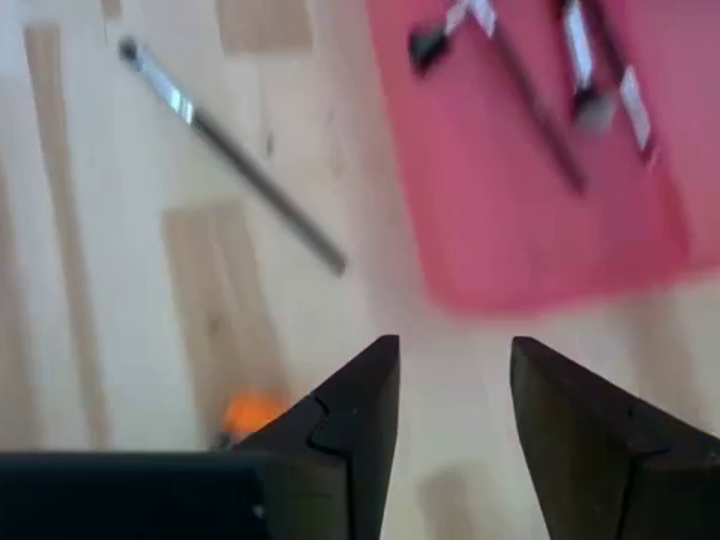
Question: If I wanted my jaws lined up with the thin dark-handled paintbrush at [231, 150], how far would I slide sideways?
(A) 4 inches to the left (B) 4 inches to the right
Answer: (A)

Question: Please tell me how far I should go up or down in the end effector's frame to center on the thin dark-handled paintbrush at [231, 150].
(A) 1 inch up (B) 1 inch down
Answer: (A)

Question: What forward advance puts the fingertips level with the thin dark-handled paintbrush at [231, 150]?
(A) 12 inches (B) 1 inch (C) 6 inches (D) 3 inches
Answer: (C)

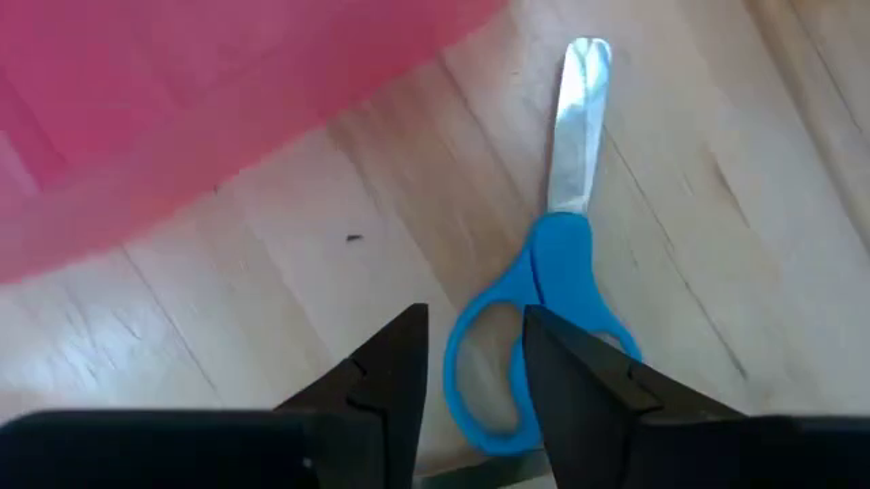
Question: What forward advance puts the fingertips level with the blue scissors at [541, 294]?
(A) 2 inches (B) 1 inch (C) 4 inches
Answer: (B)

